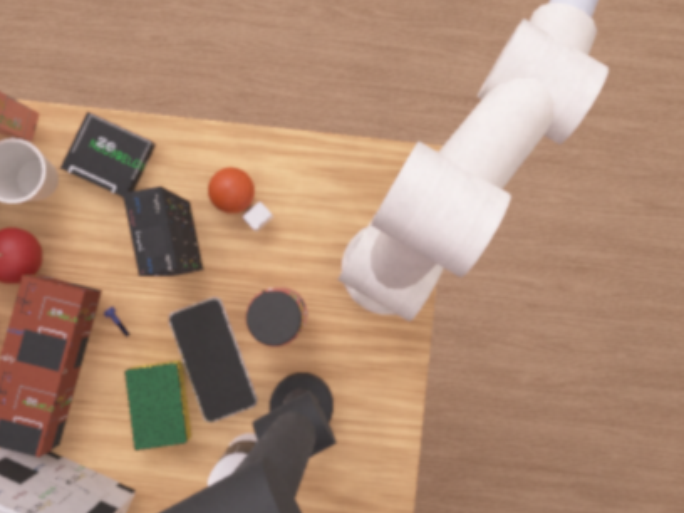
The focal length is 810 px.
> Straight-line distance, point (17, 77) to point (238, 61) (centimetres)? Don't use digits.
forty-nine centimetres
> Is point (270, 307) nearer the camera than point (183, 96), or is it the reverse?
point (270, 307)
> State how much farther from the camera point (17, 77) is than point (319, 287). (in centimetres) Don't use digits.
seventy-eight centimetres
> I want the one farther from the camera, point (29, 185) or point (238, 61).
point (238, 61)
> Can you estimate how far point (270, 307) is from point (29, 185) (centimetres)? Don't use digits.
thirty-six centimetres
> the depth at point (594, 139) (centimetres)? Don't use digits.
one hundred eighty centimetres
